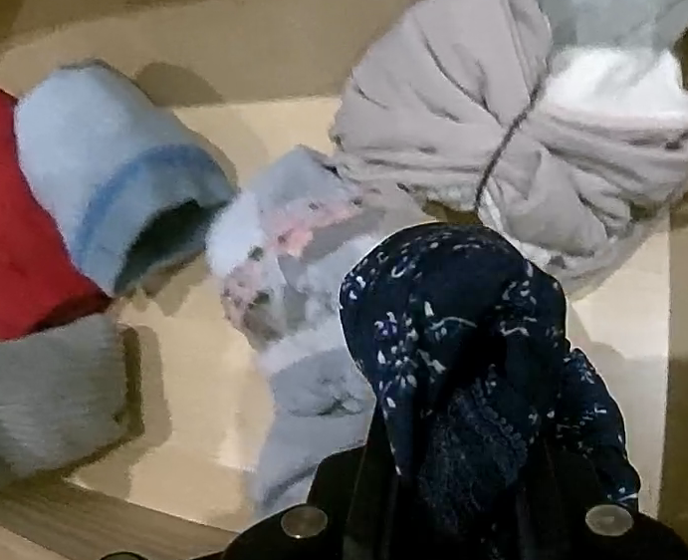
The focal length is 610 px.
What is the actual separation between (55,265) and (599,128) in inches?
7.34

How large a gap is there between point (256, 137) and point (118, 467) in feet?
0.449

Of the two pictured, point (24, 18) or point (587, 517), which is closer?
point (587, 517)

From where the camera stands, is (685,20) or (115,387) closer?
(685,20)

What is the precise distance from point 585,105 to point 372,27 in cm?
10.5

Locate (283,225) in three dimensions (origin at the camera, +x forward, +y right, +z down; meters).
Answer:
(0.168, -0.017, -0.015)

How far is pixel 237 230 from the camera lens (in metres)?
0.178

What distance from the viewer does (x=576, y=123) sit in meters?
0.134

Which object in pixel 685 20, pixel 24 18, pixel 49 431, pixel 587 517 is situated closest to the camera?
pixel 587 517

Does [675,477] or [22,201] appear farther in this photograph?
[22,201]

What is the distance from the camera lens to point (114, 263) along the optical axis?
0.188 metres

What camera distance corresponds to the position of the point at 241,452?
204 millimetres

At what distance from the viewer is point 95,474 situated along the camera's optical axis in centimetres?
22.8

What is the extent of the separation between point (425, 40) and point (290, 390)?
10.1 centimetres

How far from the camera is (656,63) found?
0.127 metres

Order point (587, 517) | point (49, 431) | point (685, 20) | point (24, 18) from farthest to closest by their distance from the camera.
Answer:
point (24, 18)
point (49, 431)
point (685, 20)
point (587, 517)

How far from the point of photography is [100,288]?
216 mm

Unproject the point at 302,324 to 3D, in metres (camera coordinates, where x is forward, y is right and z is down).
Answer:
(0.163, -0.011, 0.012)

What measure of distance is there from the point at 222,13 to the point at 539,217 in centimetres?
17.0

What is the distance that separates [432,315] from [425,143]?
0.077m

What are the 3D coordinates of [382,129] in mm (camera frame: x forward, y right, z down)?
(163, 10, -40)

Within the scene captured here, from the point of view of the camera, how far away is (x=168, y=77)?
24.6 cm

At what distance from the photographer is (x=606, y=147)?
132 mm
